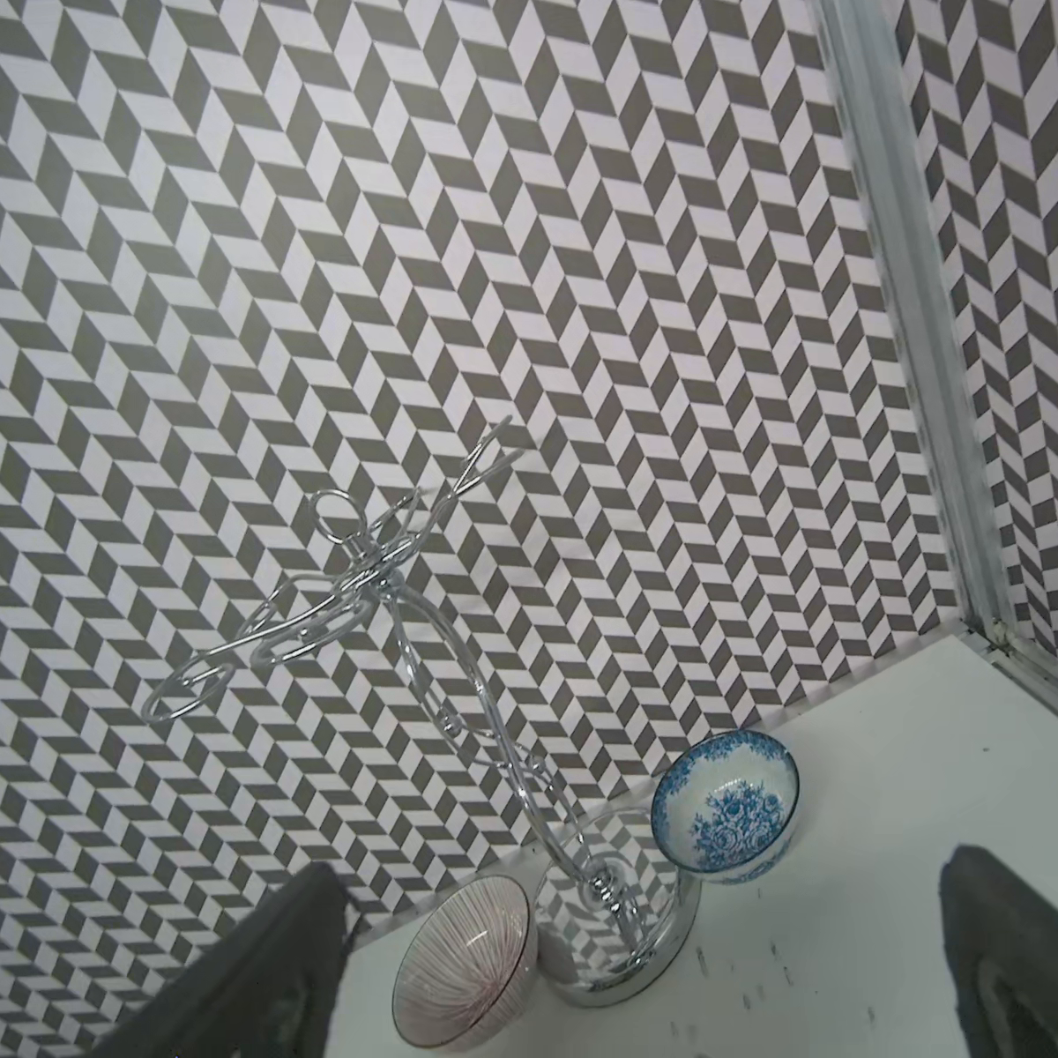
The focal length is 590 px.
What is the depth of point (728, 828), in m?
0.492
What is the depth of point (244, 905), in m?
0.613
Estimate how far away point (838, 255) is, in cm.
46.9
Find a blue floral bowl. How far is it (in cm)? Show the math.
Location: (726, 799)
Edges: (654, 794), (793, 816)
Size in the image = sqrt((793 - 654)^2 + (816 - 794)^2) = 141 px
Actual size: about 11.4 cm
Depth = focal length * actual size / size in the image = 590 * 11.4 / 141 = 47.7 cm
